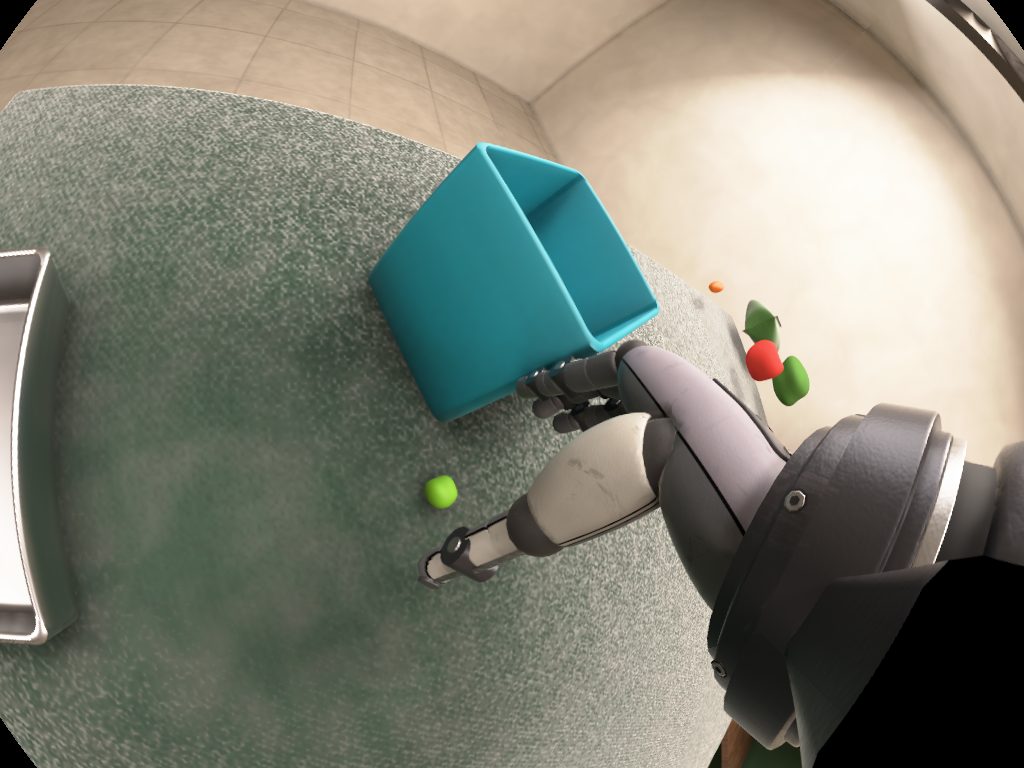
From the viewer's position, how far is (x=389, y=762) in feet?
0.443

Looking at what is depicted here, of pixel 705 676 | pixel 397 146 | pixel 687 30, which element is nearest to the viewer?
pixel 397 146

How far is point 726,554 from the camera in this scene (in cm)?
5.1

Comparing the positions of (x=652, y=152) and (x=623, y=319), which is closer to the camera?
(x=623, y=319)

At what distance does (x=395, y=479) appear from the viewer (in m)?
0.224

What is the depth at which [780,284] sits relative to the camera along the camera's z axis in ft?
5.723

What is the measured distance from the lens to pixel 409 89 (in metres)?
1.752

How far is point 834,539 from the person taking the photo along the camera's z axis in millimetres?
29

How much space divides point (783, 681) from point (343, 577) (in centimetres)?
21.4

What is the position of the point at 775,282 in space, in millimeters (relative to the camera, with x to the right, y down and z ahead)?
(1587, -611, 1766)

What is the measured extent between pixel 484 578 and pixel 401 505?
0.434 feet

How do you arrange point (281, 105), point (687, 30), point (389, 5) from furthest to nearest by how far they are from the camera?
1. point (687, 30)
2. point (389, 5)
3. point (281, 105)

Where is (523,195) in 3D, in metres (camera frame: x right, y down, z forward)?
(0.009, -0.141, 0.251)

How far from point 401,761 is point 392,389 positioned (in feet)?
0.860

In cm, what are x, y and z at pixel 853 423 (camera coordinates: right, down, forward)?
(5.6, 0.6, 4.2)

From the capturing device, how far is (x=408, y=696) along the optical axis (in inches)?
6.60

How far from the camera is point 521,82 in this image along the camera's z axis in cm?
275.0

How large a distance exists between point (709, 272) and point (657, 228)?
50.6 cm

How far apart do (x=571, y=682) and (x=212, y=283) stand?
0.418 m

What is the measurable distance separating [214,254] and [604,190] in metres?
2.944

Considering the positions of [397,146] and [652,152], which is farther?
[652,152]

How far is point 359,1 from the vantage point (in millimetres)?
1510

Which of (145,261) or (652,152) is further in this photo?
(652,152)
